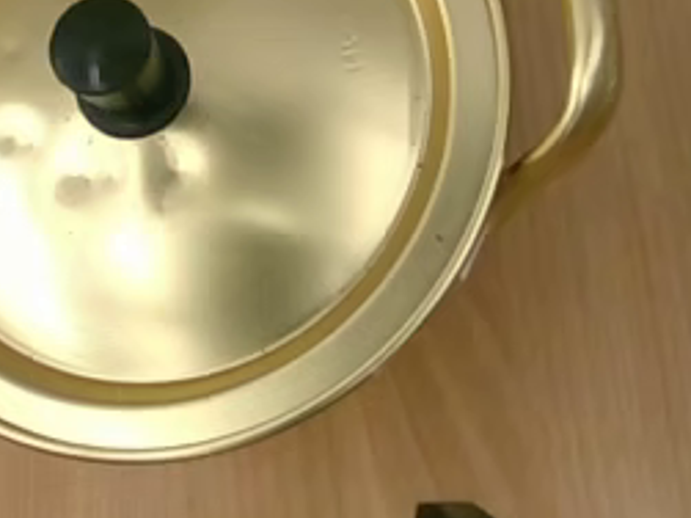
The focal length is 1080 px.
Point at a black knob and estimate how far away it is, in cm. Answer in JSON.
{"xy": [128, 70], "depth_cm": 22.5}
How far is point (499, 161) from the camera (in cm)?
22.9
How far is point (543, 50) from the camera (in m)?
0.31
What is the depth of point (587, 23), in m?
0.21
